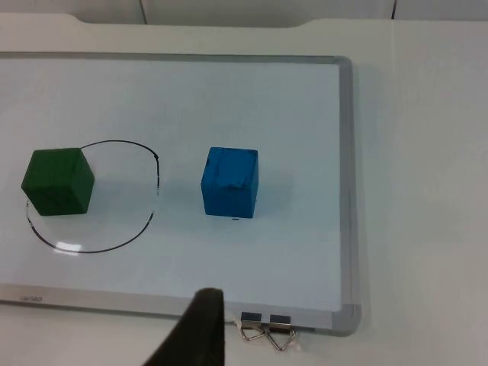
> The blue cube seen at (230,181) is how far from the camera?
Maybe 42.9 centimetres.
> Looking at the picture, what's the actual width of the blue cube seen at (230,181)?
It measures about 5.6 centimetres.
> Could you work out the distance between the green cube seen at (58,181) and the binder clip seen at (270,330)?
Estimated: 24.1 centimetres.
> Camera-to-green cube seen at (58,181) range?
That's 44.4 centimetres.
